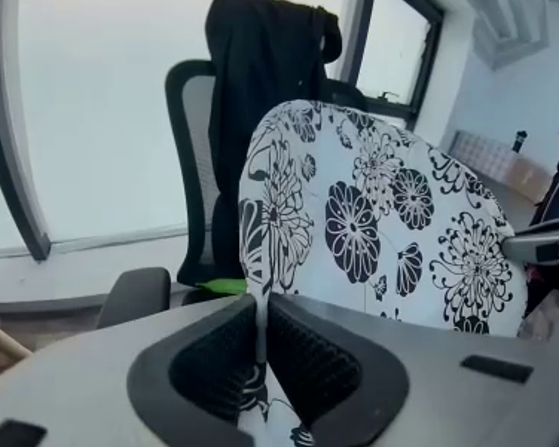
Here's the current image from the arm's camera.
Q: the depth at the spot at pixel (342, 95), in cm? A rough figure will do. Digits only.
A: 54
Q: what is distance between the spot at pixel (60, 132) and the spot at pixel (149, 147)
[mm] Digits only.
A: 397
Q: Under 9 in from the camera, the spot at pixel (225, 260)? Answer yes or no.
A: No
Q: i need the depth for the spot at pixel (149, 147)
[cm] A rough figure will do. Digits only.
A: 85
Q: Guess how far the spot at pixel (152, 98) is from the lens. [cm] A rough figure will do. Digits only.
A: 74
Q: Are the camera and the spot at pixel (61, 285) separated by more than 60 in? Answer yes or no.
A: No
